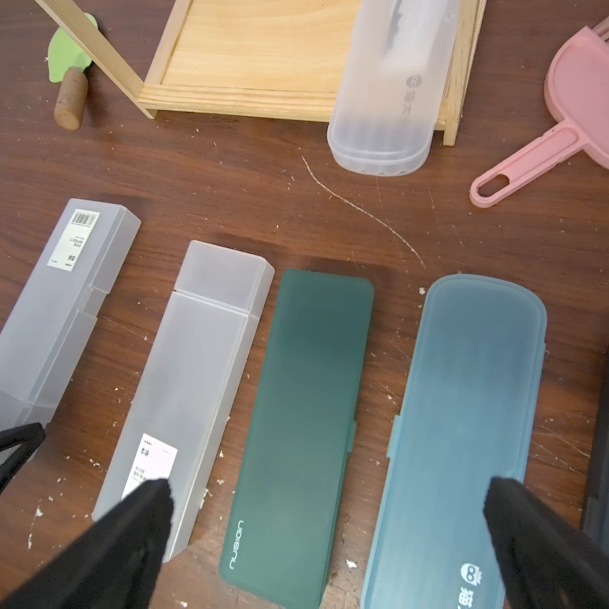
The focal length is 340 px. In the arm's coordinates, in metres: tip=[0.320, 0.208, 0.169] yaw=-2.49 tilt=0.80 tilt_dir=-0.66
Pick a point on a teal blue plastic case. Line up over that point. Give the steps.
Teal blue plastic case: at (463, 424)
Going straight down, the gripper lands at: (371, 451)
Error right in the picture ≈ 0.059 m
Error up in the picture ≈ 0.018 m
Picture right, in the arm's axes = (cos(yaw), sin(yaw)) = (cos(-2.49), sin(-2.49)) = (-0.795, -0.606)
Picture up, in the arm's axes = (-sin(yaw), cos(yaw)) = (0.606, -0.795)
Move = error right × picture right + error up × picture up = 0.059 × (-0.795, -0.606) + 0.018 × (0.606, -0.795) = (-0.036, -0.050) m
Goal = tip + move = (0.320, 0.208) + (-0.036, -0.050) = (0.284, 0.158) m
Length of the move = √((-0.036)² + (-0.050)²) = 0.062 m
Lined up before the move (within 0.02 m)? 0.062 ≥ 0.02, so no
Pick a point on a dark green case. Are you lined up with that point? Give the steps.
Dark green case: at (301, 432)
Going straight down, the gripper lands at: (371, 451)
Error right in the picture ≈ -0.044 m
Error up in the picture ≈ 0.012 m
Picture right, in the arm's axes = (cos(yaw), sin(yaw)) = (cos(-2.49), sin(-2.49)) = (-0.795, -0.606)
Picture up, in the arm's axes = (-sin(yaw), cos(yaw)) = (0.606, -0.795)
Move = error right × picture right + error up × picture up = -0.044 × (-0.795, -0.606) + 0.012 × (0.606, -0.795) = (0.042, 0.017) m
Goal = tip + move = (0.320, 0.208) + (0.042, 0.017) = (0.362, 0.225) m
Length of the move = √(0.042² + 0.017²) = 0.045 m
Lined up (within 0.02 m)? 0.045 ≥ 0.02, so no
